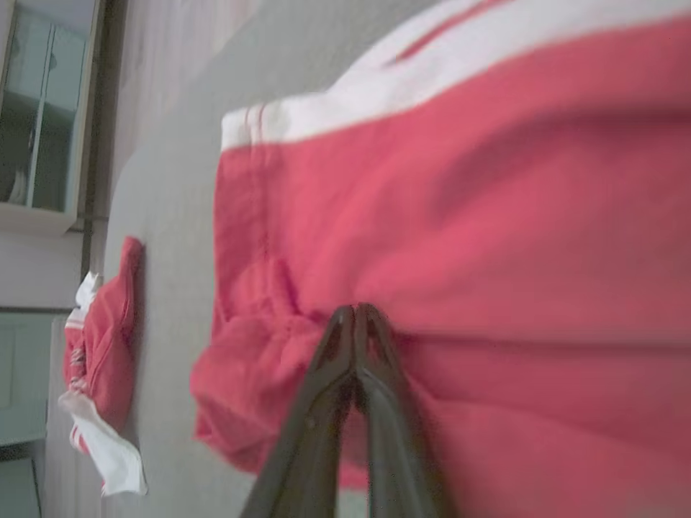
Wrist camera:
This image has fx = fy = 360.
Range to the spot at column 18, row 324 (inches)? 90.2 in
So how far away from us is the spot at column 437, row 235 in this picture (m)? 0.086 m
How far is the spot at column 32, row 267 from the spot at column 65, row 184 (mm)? 468 mm
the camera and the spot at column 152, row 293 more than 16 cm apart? Yes
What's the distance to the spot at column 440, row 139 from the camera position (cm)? 8.9 cm
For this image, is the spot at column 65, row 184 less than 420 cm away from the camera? Yes
